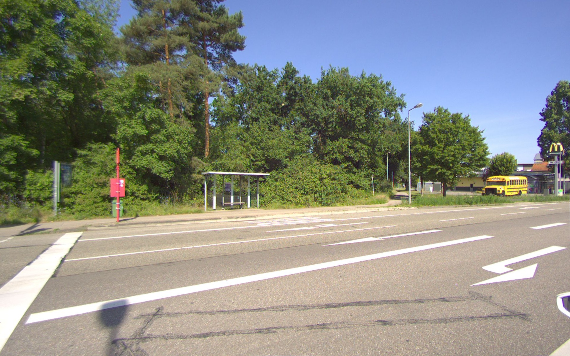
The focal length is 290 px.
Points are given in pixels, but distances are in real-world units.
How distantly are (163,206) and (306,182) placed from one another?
10.6 m

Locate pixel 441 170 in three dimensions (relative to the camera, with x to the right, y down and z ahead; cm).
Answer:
(1584, -96, 2991)

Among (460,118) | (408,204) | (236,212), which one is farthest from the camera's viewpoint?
(460,118)

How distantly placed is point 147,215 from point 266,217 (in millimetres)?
5829

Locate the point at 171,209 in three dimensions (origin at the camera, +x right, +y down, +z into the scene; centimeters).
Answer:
(-669, 165, 1690)

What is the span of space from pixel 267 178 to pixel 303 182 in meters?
2.88

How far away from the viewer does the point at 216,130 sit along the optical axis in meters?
25.2

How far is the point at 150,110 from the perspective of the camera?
657 inches

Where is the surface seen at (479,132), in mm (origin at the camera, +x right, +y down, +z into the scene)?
(19158, -4601, 29079)

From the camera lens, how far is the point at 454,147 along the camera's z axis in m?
28.6

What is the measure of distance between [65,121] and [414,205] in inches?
1076

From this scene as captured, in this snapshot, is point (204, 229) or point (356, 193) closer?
point (204, 229)

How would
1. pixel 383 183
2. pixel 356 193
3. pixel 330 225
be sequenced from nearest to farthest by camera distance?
pixel 330 225, pixel 356 193, pixel 383 183

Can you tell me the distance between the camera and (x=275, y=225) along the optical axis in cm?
1051

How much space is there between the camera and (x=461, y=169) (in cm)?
2935

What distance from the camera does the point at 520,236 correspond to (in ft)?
25.8

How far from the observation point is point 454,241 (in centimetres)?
702

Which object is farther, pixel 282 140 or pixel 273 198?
pixel 282 140

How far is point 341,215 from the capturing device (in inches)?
568

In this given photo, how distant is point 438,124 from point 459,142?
2736 mm

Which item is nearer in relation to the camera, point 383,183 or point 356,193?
point 356,193

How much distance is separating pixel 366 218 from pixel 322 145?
18.5 meters

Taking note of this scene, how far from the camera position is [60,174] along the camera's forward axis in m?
14.7
